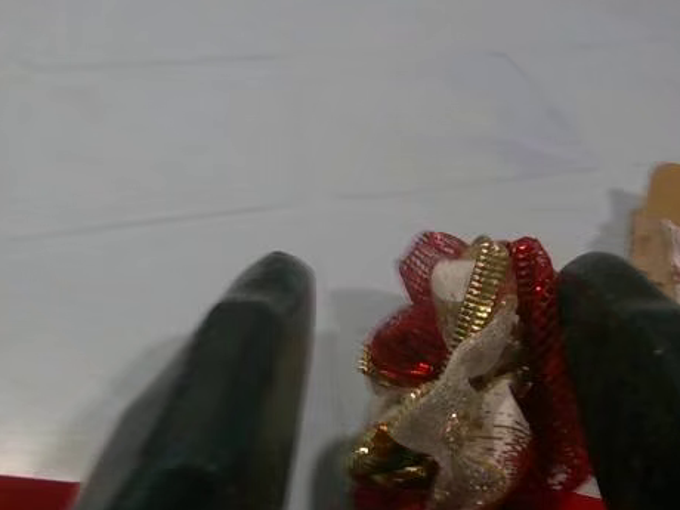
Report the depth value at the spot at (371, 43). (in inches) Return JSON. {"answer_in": 11.2}
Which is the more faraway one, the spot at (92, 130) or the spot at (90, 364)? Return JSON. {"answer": "spot at (92, 130)"}
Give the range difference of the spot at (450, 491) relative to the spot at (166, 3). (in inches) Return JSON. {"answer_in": -8.7}
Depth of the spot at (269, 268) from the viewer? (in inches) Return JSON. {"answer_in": 4.0}
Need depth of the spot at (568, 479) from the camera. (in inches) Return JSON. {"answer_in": 3.5}
